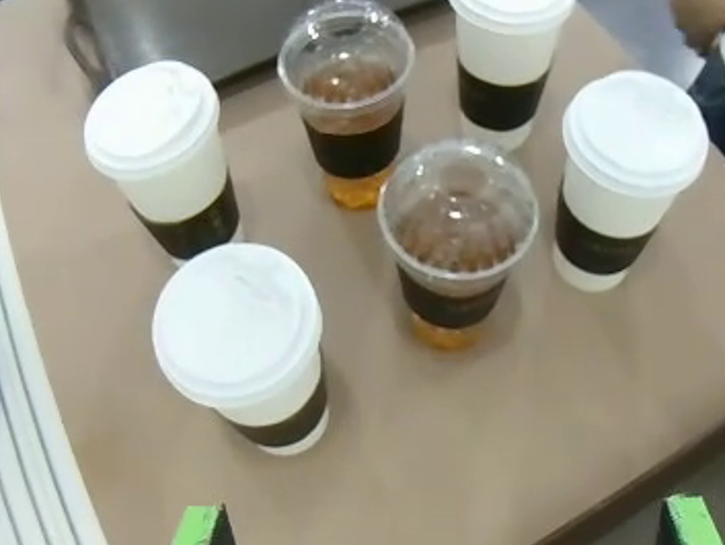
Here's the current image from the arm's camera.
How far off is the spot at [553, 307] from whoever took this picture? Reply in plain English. Its depth is about 54.6 centimetres.
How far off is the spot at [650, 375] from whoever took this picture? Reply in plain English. Its depth is about 51.3 centimetres.
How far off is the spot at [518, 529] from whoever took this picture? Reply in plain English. Its depth is about 46.9 centimetres.
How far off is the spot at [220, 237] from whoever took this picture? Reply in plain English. Its depth is about 53.8 centimetres.
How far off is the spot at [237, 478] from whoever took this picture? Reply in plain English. Its depth is about 50.3 centimetres.
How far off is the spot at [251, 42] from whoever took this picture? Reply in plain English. Its depth is about 70.8 centimetres.
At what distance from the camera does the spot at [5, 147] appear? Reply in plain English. 67.3 centimetres.
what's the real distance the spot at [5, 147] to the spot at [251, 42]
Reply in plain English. Close to 26.5 centimetres.
